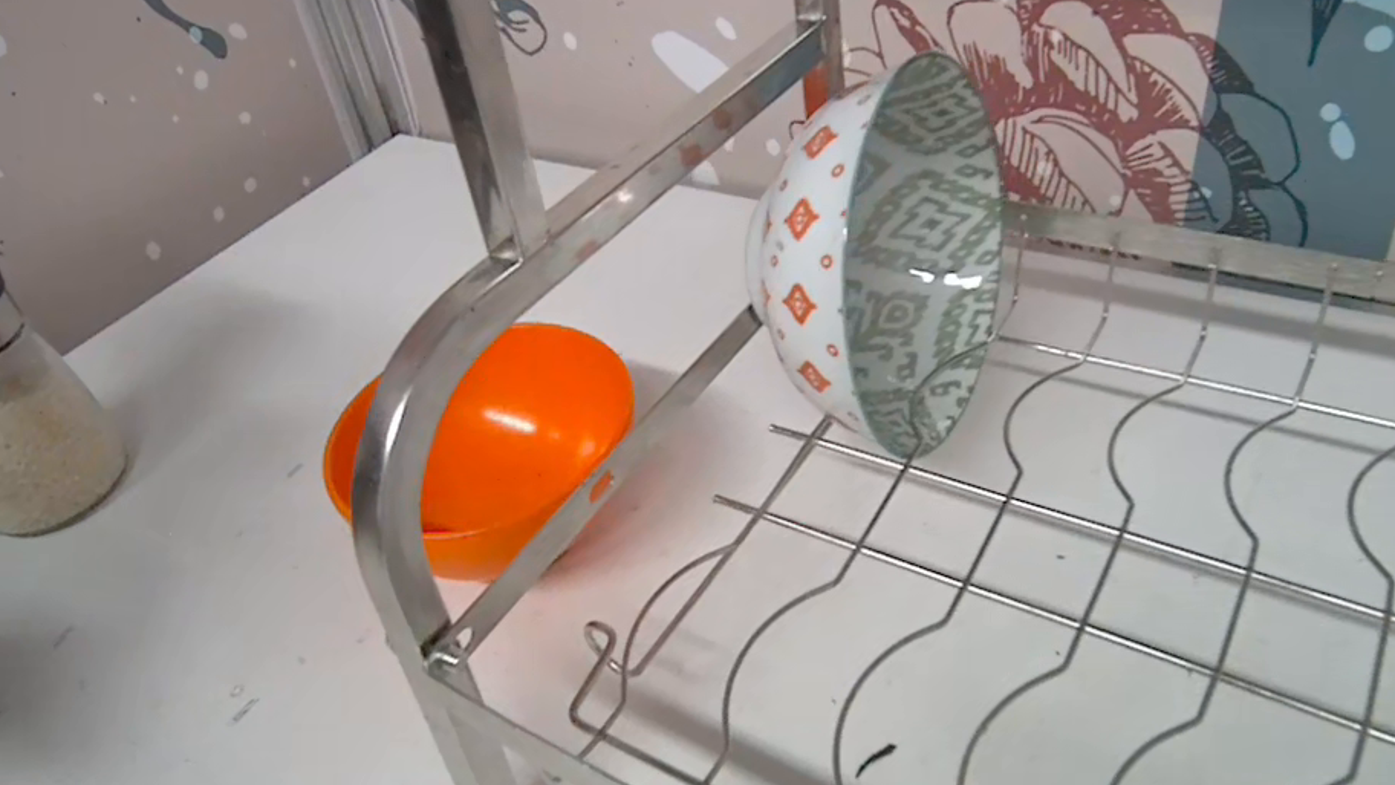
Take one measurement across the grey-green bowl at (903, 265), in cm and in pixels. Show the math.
Physical size ≈ 11.8 cm
Edges: (818, 407), (963, 70)
Apparent size = √((963 - 818)² + (407 - 70)²) = 367 px
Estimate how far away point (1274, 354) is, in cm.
43.0
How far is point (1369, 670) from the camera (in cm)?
31.5
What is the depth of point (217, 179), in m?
0.677
